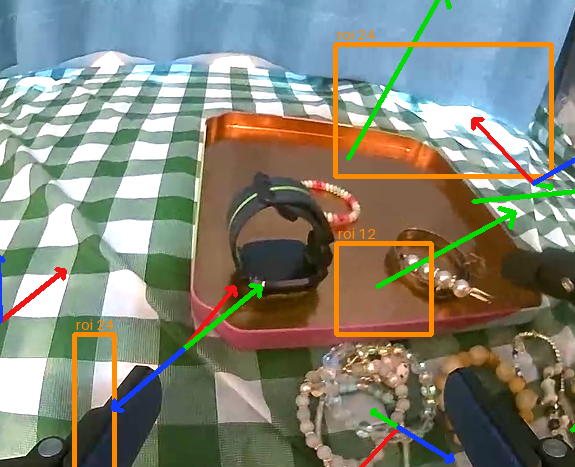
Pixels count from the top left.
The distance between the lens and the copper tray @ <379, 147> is 395 mm.
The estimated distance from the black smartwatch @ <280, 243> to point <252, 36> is 426 mm.
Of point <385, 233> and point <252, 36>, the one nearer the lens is point <385, 233>.
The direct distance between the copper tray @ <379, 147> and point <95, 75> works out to 418 mm.
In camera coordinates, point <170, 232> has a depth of 230 mm.
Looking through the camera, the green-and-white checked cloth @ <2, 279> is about 178 mm away.
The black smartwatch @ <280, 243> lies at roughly 220 mm from the camera.
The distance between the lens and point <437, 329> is 198 mm.
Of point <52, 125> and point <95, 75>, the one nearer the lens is point <52, 125>.
